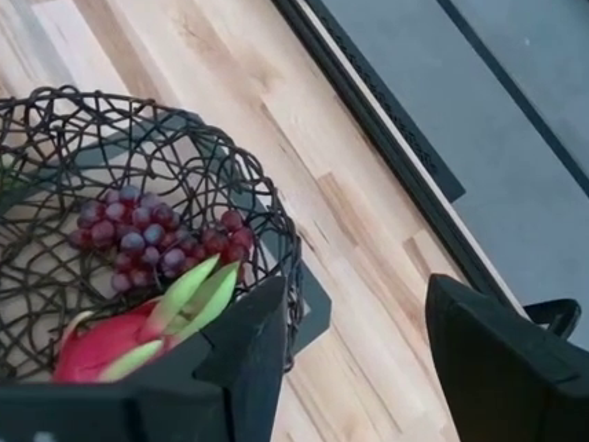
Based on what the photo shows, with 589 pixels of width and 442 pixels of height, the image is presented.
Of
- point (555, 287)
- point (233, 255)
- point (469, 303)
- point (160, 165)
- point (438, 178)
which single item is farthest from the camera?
point (555, 287)

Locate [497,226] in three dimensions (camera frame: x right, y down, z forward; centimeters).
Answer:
(77.9, 2.1, 165.4)

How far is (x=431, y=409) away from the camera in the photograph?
470 millimetres

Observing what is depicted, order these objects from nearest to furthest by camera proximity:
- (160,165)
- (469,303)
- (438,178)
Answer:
(469,303) < (160,165) < (438,178)

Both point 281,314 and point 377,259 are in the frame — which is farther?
point 377,259

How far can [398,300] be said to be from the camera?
1.648 ft

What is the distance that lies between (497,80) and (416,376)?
181.7 centimetres

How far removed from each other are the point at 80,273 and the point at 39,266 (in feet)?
0.120

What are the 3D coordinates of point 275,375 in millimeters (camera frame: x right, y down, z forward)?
(-4, 32, 92)

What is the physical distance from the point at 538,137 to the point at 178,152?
185.1cm

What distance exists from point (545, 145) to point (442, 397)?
1.756 meters

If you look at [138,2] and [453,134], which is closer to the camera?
[138,2]

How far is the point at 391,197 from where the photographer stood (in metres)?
0.544

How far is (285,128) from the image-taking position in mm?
537

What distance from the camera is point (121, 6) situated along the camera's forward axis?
53.3cm

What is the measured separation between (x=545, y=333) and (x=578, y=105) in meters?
2.410

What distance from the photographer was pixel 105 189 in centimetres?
44.5

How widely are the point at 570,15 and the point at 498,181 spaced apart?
122.8cm

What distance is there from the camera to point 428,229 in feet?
1.784

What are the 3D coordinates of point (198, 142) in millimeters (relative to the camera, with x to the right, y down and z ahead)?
(-86, -71, 405)

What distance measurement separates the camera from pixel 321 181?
52.7cm

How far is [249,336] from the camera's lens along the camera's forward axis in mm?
72

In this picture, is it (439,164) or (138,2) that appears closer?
(138,2)
